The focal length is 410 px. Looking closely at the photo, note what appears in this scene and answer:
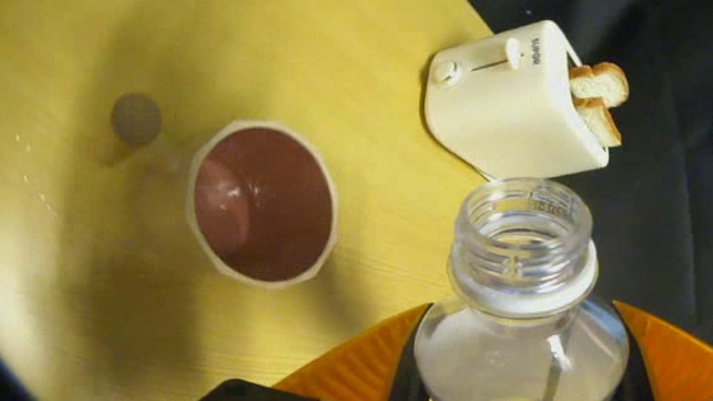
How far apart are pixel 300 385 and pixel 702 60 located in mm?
761

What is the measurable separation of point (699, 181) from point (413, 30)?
48.1 cm

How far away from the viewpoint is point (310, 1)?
1.208ft

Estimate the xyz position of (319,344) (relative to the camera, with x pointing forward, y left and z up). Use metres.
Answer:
(0.297, 0.037, -0.122)

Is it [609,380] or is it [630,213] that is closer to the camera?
[609,380]

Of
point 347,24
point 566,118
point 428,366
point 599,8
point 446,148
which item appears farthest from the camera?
point 599,8

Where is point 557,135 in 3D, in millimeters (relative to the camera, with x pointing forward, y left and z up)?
(373, -199, 73)

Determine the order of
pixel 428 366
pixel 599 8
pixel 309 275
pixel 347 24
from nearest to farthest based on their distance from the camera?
1. pixel 428 366
2. pixel 309 275
3. pixel 347 24
4. pixel 599 8

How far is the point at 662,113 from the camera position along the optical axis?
512 millimetres

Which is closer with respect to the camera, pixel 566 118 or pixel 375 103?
pixel 566 118

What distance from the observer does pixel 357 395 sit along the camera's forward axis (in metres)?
0.097

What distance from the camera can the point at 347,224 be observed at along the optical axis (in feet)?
1.159

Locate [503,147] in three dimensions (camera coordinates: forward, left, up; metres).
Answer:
(0.421, -0.157, 0.065)

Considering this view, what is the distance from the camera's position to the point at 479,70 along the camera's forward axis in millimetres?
383

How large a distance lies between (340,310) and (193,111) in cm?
19.6

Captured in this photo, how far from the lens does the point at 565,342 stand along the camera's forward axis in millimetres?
92

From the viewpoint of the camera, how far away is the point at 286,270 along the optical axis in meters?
0.193

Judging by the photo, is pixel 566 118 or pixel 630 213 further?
pixel 630 213

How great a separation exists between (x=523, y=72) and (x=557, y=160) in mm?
142

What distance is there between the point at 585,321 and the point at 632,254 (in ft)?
1.719

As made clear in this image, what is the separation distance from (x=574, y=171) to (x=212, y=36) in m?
0.428

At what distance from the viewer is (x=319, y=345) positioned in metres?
0.297

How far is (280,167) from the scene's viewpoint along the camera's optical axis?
0.693ft
